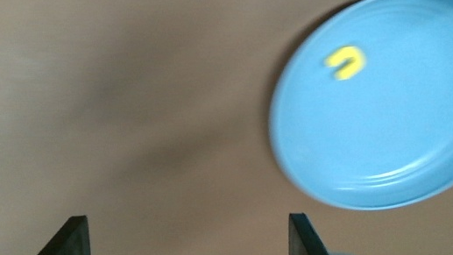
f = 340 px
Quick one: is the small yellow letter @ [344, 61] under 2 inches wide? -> Yes
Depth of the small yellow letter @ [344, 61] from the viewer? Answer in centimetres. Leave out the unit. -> 27
